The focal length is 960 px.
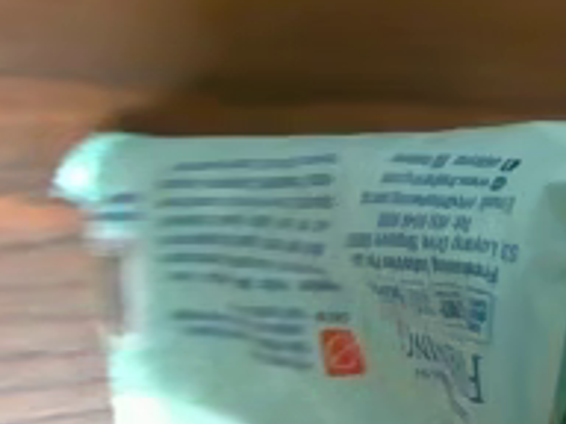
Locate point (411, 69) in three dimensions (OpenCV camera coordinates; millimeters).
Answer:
(25, -27, 179)

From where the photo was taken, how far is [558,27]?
7.14 inches

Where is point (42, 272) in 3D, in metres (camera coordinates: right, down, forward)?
(-0.039, 0.010, 0.174)

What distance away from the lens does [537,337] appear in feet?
0.261

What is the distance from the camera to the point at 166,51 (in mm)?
174

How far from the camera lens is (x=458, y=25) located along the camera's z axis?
179 millimetres

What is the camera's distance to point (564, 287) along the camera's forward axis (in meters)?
0.080

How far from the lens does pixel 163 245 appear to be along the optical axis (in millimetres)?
153

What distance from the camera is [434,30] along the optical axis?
17.9cm

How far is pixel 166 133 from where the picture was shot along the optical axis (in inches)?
6.86

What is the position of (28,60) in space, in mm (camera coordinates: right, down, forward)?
(-41, -26, 172)

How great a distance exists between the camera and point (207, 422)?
0.478ft
